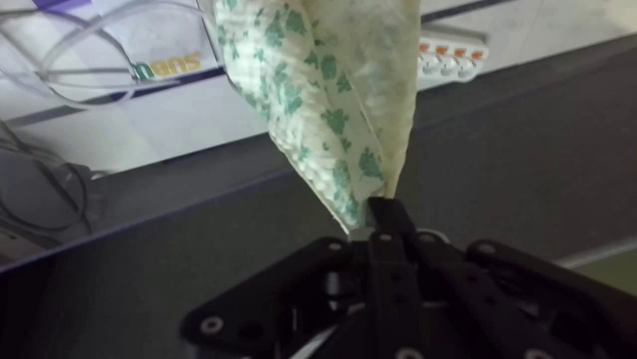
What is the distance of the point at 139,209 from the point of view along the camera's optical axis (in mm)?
719

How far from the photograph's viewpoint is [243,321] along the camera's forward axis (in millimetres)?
87

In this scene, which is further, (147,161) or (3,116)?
(147,161)

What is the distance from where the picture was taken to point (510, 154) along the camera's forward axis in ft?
2.277

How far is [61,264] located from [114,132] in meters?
0.252

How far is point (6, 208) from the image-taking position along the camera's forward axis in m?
0.617

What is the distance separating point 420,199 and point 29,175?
68.3cm

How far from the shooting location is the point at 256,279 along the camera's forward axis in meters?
0.103

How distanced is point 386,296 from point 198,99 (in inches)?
23.91

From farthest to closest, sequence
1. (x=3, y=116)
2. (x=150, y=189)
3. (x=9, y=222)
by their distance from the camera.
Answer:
(x=150, y=189), (x=9, y=222), (x=3, y=116)

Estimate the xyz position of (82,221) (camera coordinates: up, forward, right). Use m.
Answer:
(-0.076, 0.697, -0.454)

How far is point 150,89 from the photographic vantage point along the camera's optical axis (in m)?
0.590

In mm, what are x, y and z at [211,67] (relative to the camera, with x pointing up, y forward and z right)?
(181, 579, -173)

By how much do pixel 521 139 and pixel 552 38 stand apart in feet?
0.746

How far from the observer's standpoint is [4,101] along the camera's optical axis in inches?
21.29

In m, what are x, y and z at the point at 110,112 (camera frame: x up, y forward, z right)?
(0.114, 0.603, -0.348)

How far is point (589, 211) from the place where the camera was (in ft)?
2.001

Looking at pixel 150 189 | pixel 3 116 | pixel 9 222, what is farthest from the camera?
pixel 150 189

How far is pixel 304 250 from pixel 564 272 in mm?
78

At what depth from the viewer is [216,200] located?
2.353 feet

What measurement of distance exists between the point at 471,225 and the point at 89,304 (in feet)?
2.131

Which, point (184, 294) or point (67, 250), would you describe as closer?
point (184, 294)
